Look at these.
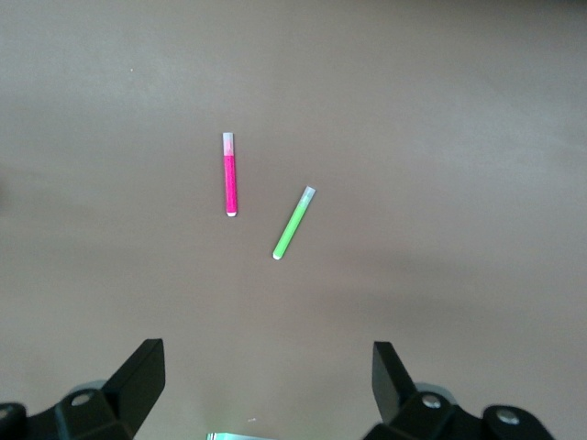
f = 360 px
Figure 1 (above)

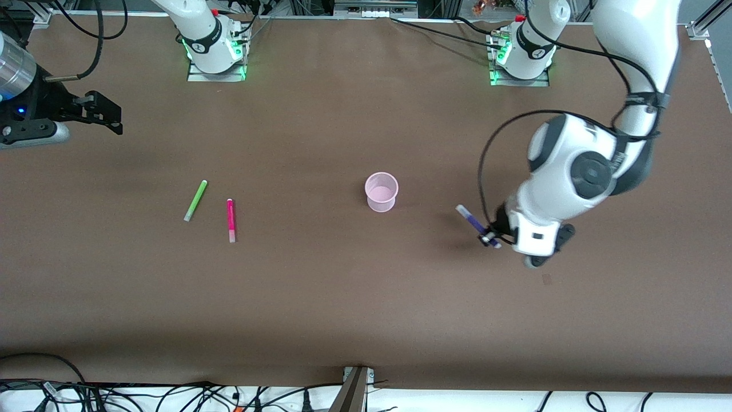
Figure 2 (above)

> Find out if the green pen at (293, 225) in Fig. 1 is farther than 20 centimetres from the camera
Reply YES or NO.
YES
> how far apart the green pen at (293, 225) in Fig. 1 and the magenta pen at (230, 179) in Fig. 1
12.6 centimetres
